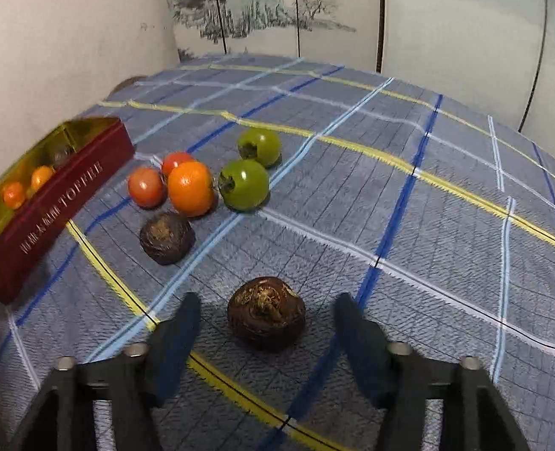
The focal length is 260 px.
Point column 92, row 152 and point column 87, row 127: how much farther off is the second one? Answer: ~0.063 metres
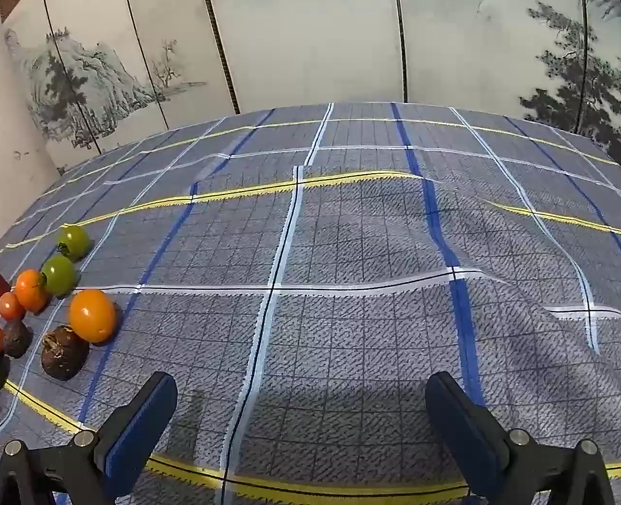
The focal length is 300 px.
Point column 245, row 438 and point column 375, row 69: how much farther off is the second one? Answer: ~0.562 metres
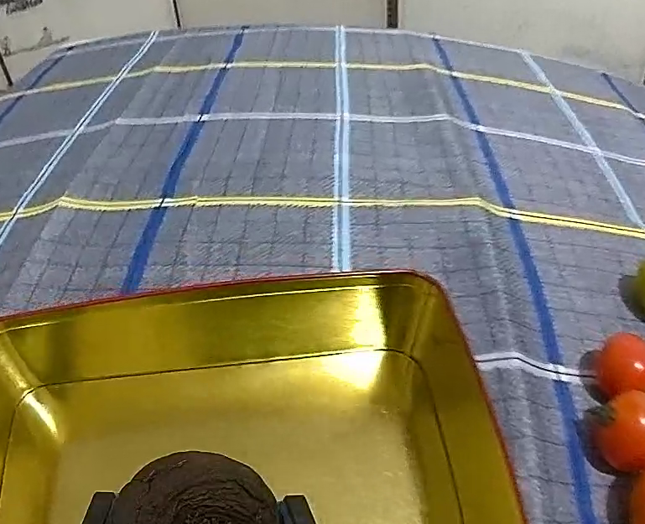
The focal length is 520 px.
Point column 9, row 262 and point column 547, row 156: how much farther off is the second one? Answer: ~0.097 metres
